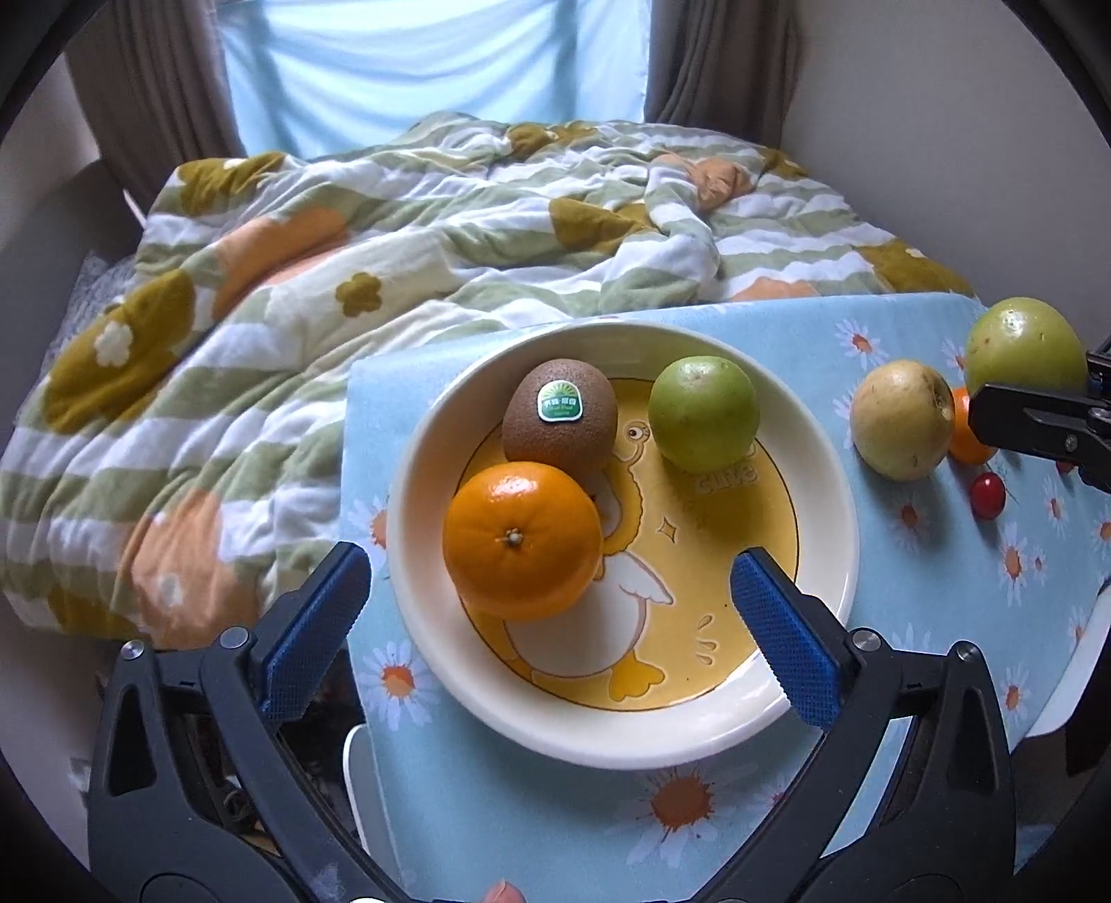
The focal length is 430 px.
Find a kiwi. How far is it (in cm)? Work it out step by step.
Position in the image: (561, 415)
Edges: (510, 400), (616, 431)
Span in pixels = √((616 - 510)² + (431 - 400)²) = 110 px
True span ≈ 4.7 cm
Depth = focal length · true span / span in pixels = 430 · 4.7 / 110 = 18.4 cm
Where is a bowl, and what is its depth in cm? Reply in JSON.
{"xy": [692, 688], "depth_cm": 14.1}
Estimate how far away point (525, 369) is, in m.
0.20
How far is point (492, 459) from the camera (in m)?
0.20
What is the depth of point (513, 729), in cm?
11.3
